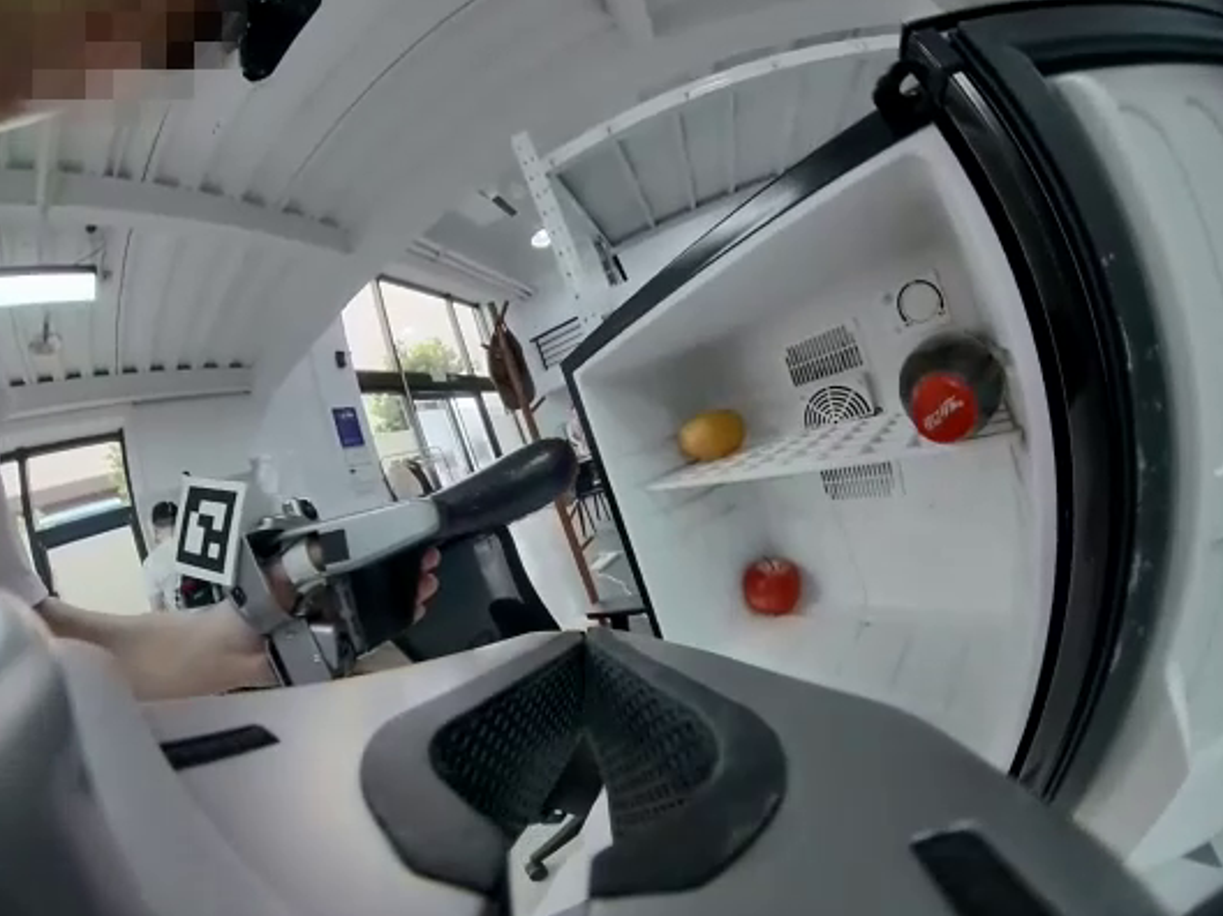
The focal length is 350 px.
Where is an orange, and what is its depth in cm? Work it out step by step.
Pixel: (713, 436)
Edge pixels: (678, 436), (743, 436)
Span in pixels = 743 - 678 = 65 px
Actual span: about 7.9 cm
Depth = focal length * actual span / span in pixels = 350 * 7.9 / 65 = 42.5 cm
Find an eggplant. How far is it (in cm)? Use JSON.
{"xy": [482, 496], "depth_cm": 21.4}
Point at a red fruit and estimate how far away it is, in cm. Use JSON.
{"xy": [771, 588], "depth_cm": 42.5}
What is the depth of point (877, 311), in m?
0.279
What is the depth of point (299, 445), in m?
2.669
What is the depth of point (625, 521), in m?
0.409
